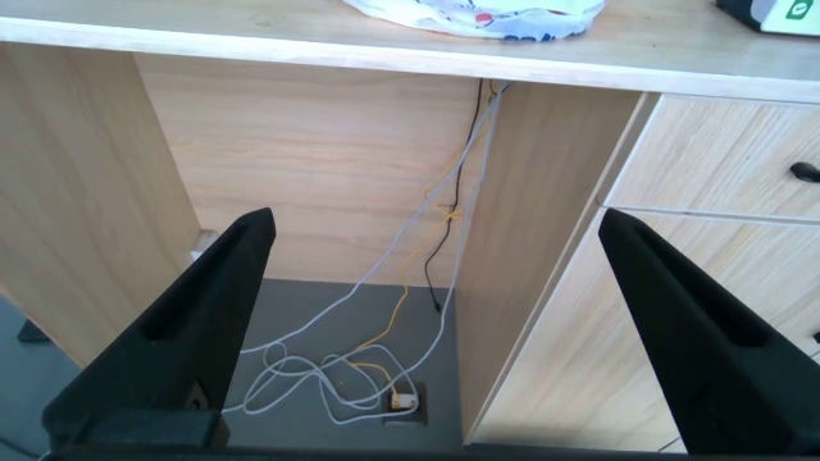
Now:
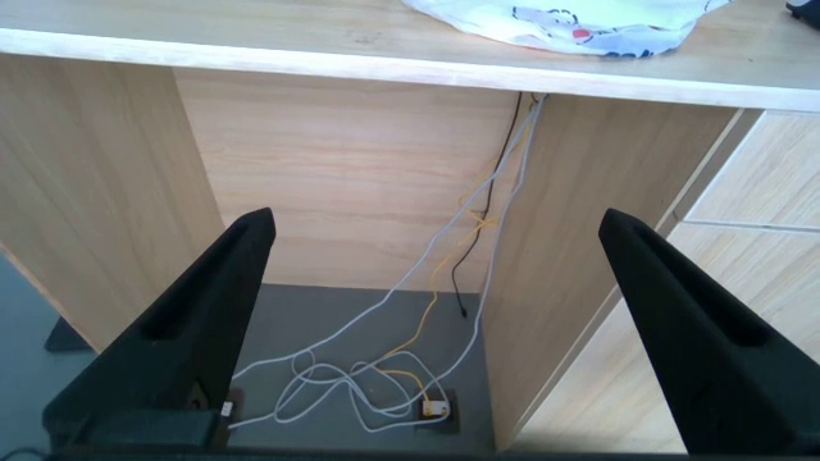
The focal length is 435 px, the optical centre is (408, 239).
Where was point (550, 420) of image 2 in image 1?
[507, 412]
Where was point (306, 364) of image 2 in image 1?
[278, 356]
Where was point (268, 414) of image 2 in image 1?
[237, 405]
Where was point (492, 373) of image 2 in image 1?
[461, 366]
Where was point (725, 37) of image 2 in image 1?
[639, 24]
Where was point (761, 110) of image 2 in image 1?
[659, 94]
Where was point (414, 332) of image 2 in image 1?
[387, 326]
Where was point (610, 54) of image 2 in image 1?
[509, 37]
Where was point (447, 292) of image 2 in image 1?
[419, 286]
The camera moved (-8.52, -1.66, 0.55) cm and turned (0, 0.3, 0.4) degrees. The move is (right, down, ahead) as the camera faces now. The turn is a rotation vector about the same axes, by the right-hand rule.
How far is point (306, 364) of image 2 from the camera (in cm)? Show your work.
In image 1: (278, 356)
Lens distortion: small
Without the rotation = (278, 356) rotated by (0, -0.3, -0.4) degrees = (276, 357)
Disparity in x = 276 − 306 = -30 px
Pixels from centre = 276 − 408 = -132 px
Depth = (focal length × move right − pixels from centre × move ahead) ÷ disparity = (435 × (-8.52) − (-132) × 0.55) ÷ (-30) = (-3706.2 − (-72.6)) ÷ (-30) = -3633.6 ÷ (-30) = 121.1 cm
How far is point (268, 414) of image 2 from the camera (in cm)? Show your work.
In image 1: (237, 405)
Lens distortion: small
Without the rotation = (237, 405) rotated by (0, -0.3, -0.4) degrees = (236, 407)
Disparity in x = 236 − 268 = -32 px
Pixels from centre = 236 − 408 = -172 px
Depth = (focal length × move right − pixels from centre × move ahead) ÷ disparity = (435 × (-8.52) − (-172) × 0.55) ÷ (-32) = (-3706.2 − (-94.6)) ÷ (-32) = -3611.6 ÷ (-32) = 112.9 cm
